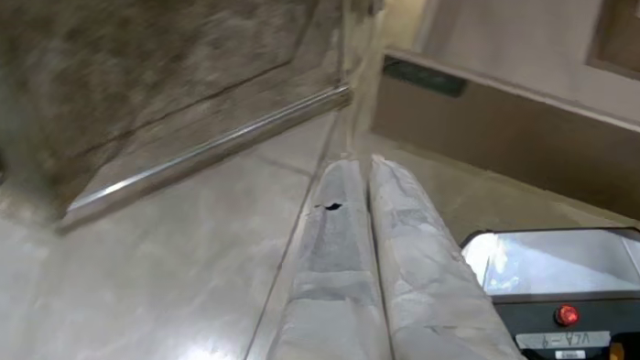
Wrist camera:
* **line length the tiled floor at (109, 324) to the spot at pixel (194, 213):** 227 millimetres.
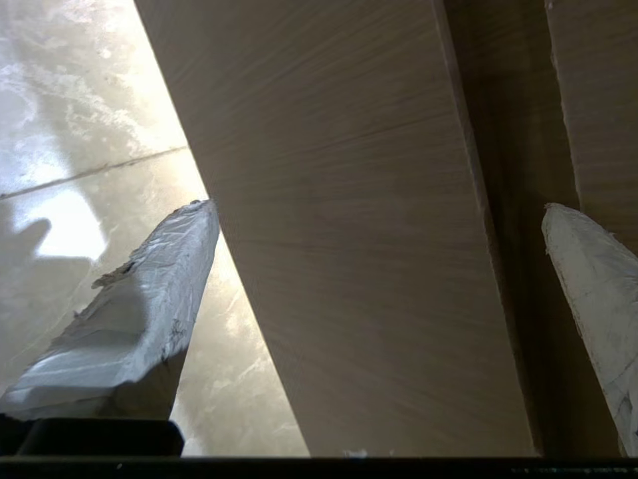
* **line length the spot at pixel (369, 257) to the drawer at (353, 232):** 14 millimetres.
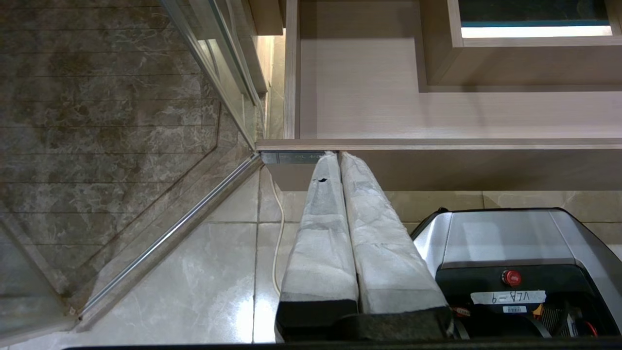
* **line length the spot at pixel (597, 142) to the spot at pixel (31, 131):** 1211 millimetres.
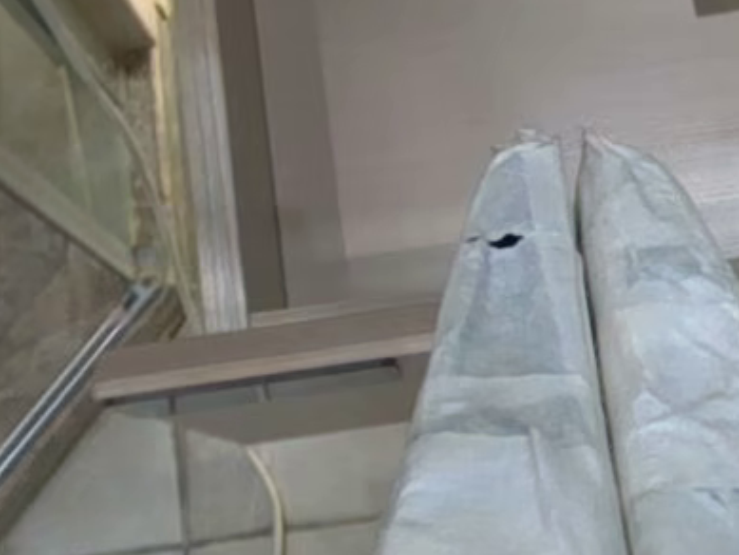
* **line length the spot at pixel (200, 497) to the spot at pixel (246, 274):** 386 millimetres.
